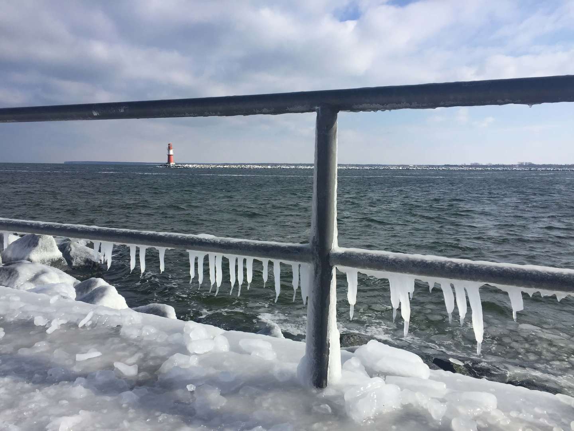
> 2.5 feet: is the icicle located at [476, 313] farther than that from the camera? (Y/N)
Y
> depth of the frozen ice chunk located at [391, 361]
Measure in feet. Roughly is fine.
About 6 feet from the camera.
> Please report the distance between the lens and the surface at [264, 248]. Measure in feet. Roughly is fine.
It's 5 feet away.
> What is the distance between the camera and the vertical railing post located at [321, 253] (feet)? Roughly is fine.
Roughly 5 feet.
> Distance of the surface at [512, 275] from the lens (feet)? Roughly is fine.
The surface at [512, 275] sits about 4 feet away.
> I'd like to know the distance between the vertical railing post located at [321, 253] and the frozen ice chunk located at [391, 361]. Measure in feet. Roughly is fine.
Somewhere around 2 feet.
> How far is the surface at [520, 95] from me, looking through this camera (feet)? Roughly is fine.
Its depth is about 4 feet.
